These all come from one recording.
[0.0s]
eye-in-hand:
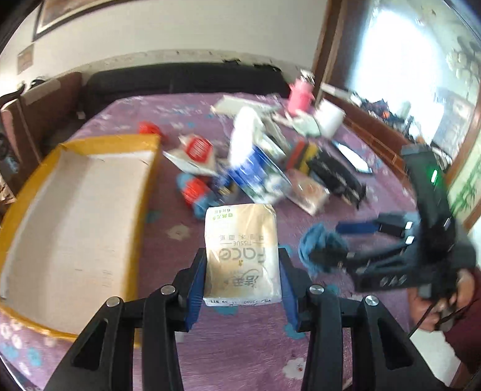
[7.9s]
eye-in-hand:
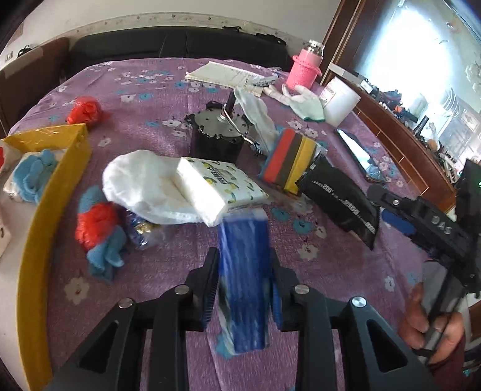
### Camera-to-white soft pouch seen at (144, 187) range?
115 millimetres

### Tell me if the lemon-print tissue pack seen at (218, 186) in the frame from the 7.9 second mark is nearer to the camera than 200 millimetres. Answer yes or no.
yes

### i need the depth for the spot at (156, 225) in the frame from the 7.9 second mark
131 millimetres

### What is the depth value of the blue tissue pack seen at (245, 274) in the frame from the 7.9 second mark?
87 millimetres

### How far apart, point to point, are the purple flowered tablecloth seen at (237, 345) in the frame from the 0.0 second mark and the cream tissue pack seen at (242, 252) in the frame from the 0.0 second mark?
102 millimetres

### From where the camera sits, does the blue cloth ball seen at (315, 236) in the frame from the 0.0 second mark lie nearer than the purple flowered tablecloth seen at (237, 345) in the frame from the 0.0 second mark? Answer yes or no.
no

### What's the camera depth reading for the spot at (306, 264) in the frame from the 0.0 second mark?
192 millimetres

